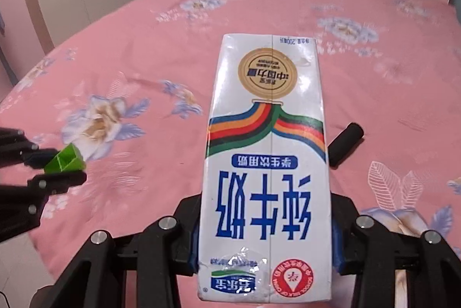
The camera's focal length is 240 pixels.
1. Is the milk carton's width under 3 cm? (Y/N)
N
